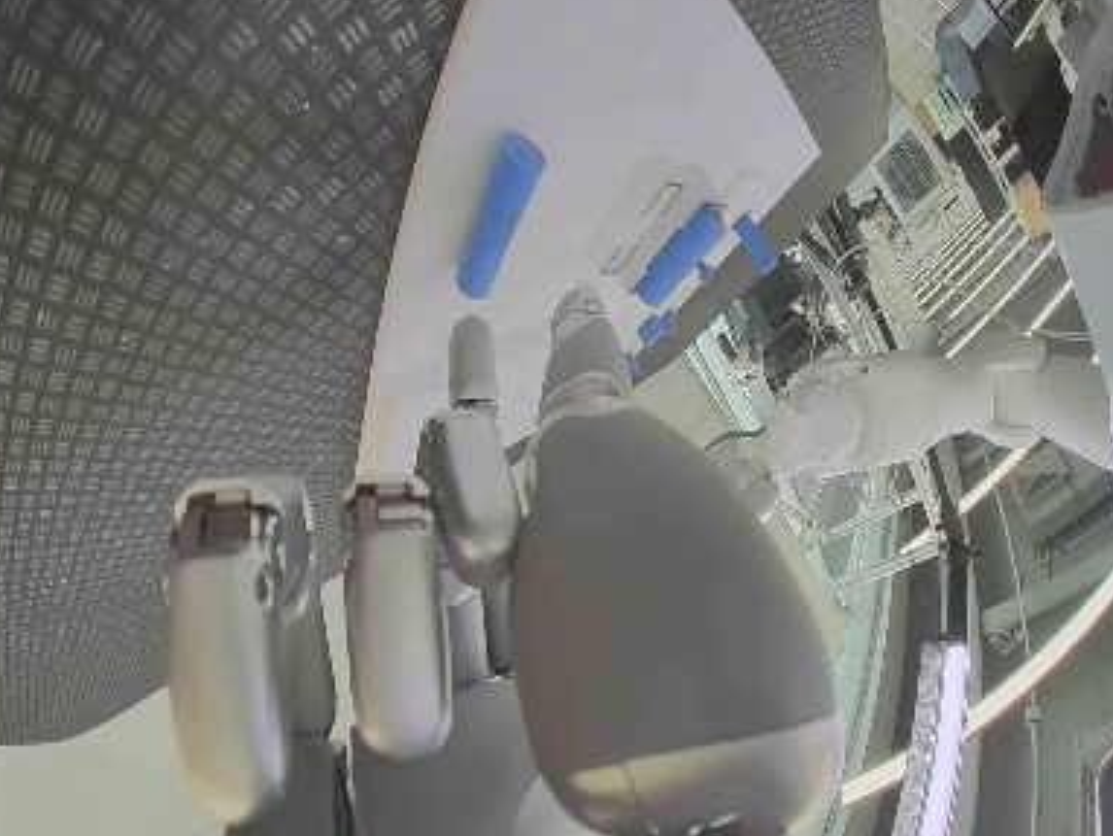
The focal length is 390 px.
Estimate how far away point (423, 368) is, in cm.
19.1
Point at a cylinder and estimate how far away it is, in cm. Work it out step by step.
Pixel: (502, 214)
Edge pixels: (471, 298), (526, 139)
Span in the image = sqrt((526 - 471)^2 + (298 - 139)^2) = 168 px
Physical span: about 5.0 cm
Distance from the camera = focal length * physical span / span in the image = 390 * 5.0 / 168 = 11.6 cm
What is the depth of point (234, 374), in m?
0.11
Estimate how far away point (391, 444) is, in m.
0.23
